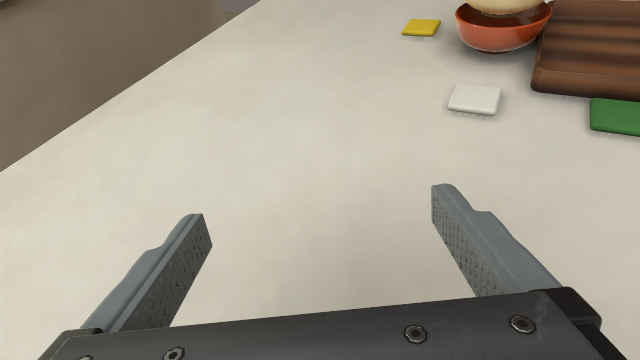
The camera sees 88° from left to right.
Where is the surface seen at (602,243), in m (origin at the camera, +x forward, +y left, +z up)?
(0.235, -0.200, -0.045)

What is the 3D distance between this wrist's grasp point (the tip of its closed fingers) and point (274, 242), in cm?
12.6

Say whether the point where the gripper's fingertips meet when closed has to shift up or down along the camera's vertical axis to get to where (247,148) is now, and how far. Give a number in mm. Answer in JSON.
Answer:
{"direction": "up", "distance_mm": 54}

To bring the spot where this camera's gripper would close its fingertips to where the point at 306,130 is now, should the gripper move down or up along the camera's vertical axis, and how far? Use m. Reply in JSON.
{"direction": "up", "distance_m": 0.075}

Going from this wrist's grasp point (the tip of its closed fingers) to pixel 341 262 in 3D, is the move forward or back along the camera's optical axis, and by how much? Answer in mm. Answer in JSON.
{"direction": "forward", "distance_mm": 92}

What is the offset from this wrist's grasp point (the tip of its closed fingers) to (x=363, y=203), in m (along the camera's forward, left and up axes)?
(0.130, -0.040, -0.003)

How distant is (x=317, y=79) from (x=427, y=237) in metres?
0.29

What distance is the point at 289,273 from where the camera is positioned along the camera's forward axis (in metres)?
0.26

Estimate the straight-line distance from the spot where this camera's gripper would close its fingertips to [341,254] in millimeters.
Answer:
107

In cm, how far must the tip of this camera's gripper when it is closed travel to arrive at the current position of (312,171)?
17.1

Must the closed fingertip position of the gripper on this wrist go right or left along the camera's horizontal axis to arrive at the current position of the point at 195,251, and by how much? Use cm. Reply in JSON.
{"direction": "left", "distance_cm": 5.5}

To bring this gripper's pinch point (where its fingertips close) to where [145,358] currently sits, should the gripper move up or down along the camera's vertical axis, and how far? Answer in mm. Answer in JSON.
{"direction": "down", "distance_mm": 20}

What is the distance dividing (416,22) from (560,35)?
19.5 cm

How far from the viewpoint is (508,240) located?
0.11 meters

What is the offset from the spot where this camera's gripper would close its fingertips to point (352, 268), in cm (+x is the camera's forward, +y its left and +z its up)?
(8.7, -2.6, -4.9)

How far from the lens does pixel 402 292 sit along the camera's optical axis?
9.15 inches

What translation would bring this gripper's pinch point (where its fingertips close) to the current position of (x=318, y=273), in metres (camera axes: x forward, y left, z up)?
(0.089, 0.000, -0.053)

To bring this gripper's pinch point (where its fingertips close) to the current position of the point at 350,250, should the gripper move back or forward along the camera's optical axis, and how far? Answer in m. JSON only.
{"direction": "forward", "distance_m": 0.099}

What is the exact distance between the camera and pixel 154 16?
1328mm

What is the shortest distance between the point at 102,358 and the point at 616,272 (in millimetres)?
286
